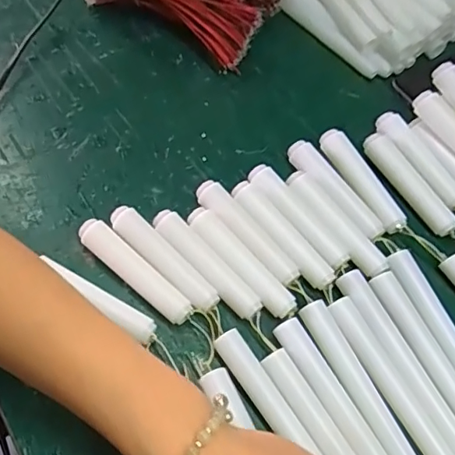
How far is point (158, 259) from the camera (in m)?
0.330
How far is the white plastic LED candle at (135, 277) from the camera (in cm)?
33.2
